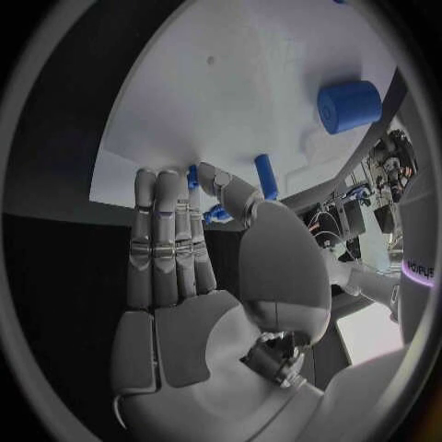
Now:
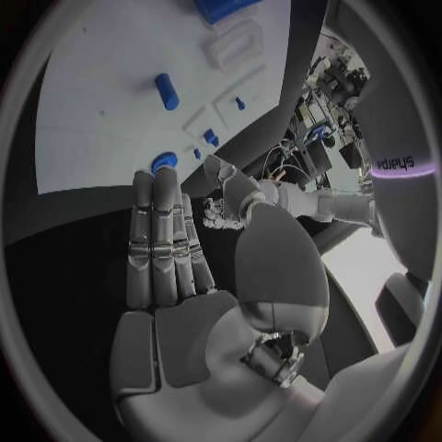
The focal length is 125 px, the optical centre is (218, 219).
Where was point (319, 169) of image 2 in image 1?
[352, 232]
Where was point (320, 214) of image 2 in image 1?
[350, 286]
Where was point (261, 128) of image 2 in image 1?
[311, 191]
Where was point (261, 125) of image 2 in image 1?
[312, 190]
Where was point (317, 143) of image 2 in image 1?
[354, 203]
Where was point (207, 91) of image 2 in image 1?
[286, 166]
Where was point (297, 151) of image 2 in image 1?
[334, 207]
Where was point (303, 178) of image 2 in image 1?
[336, 238]
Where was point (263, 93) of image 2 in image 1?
[327, 170]
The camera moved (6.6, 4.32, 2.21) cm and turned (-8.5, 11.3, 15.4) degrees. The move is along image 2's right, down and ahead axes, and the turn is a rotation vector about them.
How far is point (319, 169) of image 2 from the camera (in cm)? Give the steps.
In image 1: (352, 232)
Lens distortion: too large to triangulate
Depth ~ 103.3 cm
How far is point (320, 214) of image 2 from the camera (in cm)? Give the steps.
In image 1: (350, 286)
Lens distortion: too large to triangulate
Depth ~ 42.5 cm
